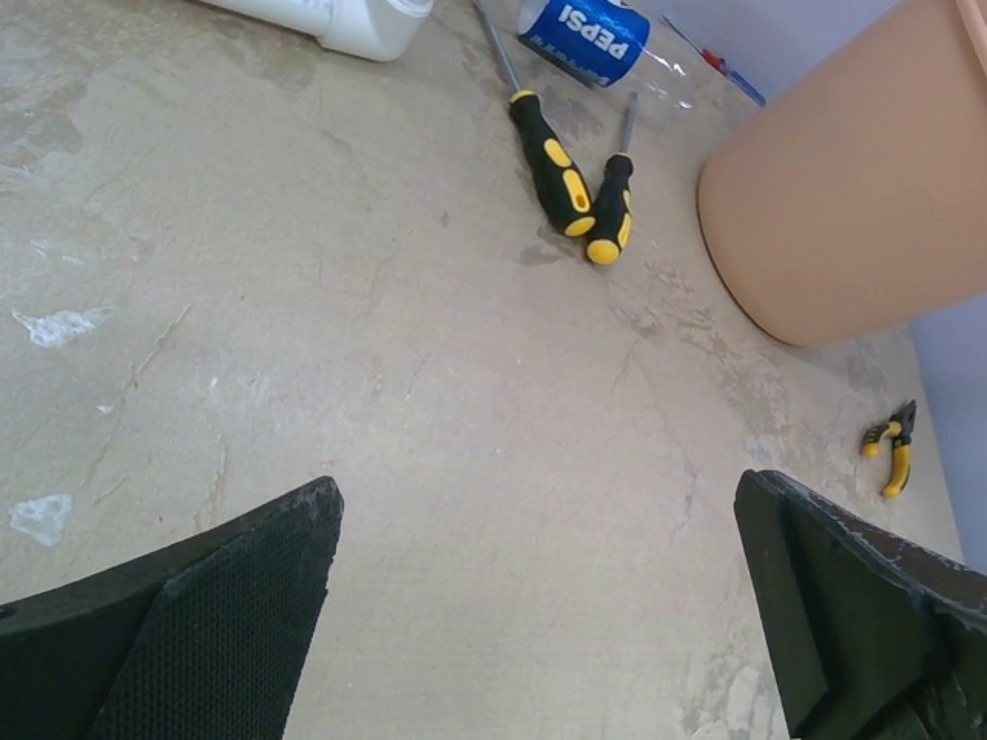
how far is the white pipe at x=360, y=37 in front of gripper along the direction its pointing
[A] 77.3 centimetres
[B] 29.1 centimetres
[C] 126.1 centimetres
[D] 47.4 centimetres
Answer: [B]
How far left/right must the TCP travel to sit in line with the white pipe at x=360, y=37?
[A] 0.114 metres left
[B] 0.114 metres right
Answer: [A]
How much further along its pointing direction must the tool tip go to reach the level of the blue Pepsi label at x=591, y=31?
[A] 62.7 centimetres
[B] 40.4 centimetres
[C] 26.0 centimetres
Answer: [B]
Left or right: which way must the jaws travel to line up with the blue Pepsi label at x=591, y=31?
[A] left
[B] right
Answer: [B]
